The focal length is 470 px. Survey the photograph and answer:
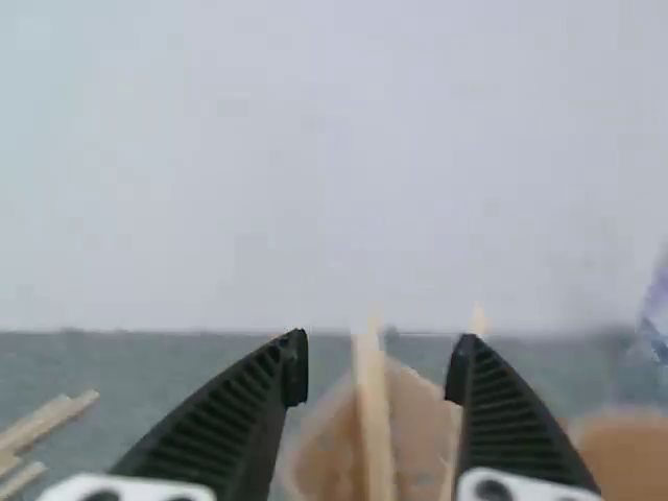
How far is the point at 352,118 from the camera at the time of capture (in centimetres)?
38.9

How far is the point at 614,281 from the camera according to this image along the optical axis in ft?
1.591

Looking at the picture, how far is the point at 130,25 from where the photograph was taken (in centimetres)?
34.1

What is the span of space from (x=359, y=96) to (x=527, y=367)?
28.8 centimetres

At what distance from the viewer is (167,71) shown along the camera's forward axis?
0.358 m

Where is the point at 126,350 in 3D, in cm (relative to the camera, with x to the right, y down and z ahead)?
(-17.8, 9.0, 41.8)

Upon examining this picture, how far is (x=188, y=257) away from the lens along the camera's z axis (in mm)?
439

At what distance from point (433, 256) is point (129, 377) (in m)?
0.290

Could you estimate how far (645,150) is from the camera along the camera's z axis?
0.418 meters

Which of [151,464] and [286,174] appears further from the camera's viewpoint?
[286,174]

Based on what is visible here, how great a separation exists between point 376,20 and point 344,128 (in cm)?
8.4

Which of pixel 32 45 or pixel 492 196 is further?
pixel 492 196

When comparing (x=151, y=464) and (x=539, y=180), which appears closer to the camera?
(x=151, y=464)

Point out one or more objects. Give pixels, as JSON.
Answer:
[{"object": "upright chopstick", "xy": [371, 419]}]

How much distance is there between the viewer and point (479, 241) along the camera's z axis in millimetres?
455

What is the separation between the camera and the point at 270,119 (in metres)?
0.384

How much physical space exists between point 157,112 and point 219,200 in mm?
87

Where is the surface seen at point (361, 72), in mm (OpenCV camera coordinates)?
(25, -137, 370)
